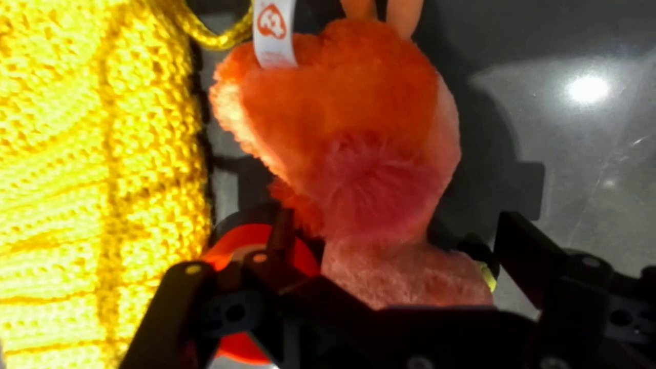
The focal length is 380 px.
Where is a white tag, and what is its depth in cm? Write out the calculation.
Position in the image: (274, 31)
Edge pixels: (252, 33), (292, 33)
Size in the image = 292 - 252 = 40 px
Real size ≈ 1.4 cm
Depth = focal length · real size / size in the image = 380 · 1.4 / 40 = 13.3 cm
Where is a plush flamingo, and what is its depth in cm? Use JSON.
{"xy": [353, 107], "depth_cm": 13.5}
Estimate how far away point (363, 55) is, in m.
0.137
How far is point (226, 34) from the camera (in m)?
0.184
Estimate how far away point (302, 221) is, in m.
0.152
